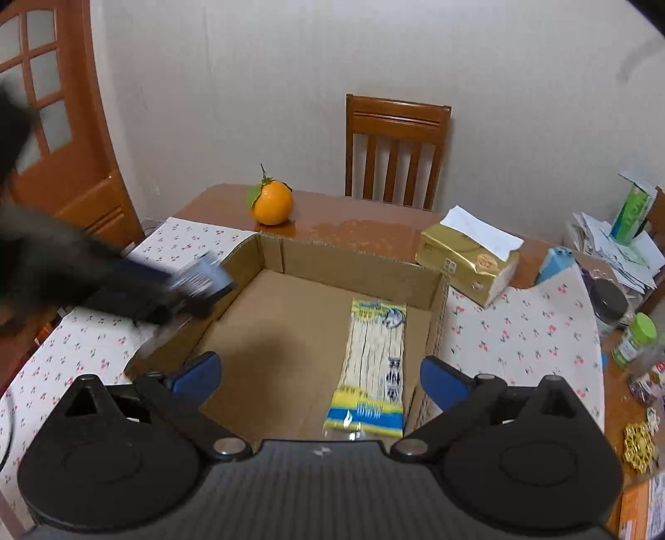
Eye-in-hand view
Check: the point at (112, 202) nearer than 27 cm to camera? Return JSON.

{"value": false}

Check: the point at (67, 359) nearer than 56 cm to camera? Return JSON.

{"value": true}

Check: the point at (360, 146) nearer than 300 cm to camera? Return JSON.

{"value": true}

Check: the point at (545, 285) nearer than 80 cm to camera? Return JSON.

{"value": true}

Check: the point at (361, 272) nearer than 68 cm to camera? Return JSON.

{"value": true}

